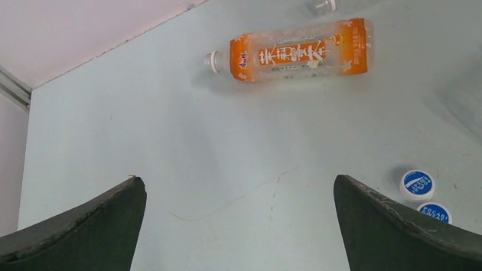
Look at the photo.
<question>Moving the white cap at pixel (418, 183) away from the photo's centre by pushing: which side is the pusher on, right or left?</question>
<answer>left</answer>
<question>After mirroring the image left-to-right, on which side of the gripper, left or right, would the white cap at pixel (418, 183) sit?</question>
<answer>left</answer>
